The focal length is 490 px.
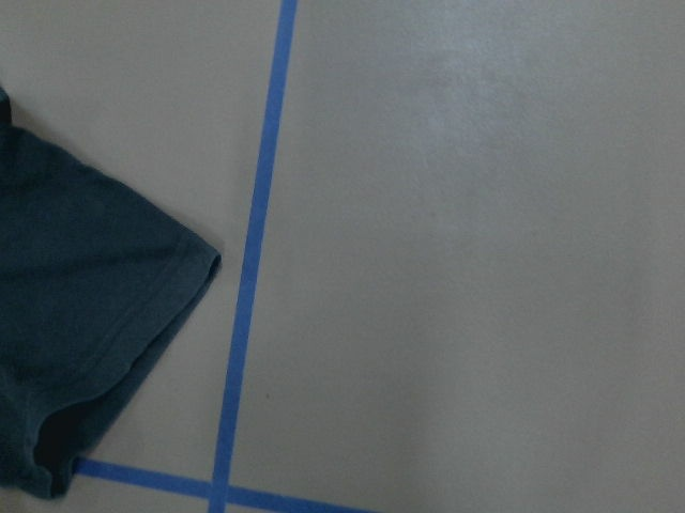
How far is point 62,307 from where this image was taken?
0.299 m

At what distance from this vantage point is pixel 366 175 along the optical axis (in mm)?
283

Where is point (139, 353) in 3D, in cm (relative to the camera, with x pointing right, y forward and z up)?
(-11.9, 28.9, -5.8)

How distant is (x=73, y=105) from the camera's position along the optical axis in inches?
12.18

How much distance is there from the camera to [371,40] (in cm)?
28.9

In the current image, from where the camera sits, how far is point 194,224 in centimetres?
29.4

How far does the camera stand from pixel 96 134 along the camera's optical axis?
30.6 centimetres

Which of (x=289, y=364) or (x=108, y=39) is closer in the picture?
(x=289, y=364)

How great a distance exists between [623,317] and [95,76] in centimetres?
33.9

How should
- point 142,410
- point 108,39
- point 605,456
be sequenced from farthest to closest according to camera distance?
point 108,39
point 142,410
point 605,456

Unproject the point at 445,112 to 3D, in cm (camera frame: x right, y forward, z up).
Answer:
(5.8, 28.1, 8.1)

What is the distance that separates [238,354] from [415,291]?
0.108 meters

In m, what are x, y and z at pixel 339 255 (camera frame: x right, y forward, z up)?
(-0.002, 0.282, -0.001)

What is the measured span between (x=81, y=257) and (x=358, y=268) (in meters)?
0.168

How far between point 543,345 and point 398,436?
0.302 ft

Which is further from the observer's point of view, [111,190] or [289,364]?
[111,190]

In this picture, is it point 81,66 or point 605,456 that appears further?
point 81,66

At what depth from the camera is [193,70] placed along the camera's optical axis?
30.1cm

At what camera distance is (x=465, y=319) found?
0.271 m

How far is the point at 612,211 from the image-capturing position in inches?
10.47

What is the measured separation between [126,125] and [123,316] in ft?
0.384

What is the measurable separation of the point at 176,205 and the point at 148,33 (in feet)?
0.363

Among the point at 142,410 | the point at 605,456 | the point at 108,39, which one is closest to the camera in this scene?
the point at 605,456
